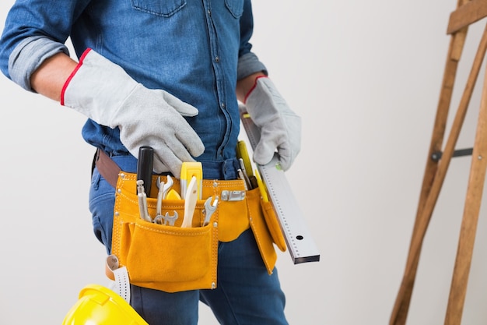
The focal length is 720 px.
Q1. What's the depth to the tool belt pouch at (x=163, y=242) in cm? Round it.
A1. 120 cm

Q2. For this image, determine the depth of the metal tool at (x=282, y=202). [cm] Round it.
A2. 146 cm

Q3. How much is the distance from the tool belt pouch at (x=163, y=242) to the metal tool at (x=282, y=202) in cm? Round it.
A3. 34 cm

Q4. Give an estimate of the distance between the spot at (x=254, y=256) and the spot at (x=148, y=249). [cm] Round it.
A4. 32 cm

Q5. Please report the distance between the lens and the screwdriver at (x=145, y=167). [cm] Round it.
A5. 121 cm

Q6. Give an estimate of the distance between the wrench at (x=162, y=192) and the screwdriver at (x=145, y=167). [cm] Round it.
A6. 5 cm

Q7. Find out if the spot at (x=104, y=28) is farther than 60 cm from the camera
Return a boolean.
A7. True

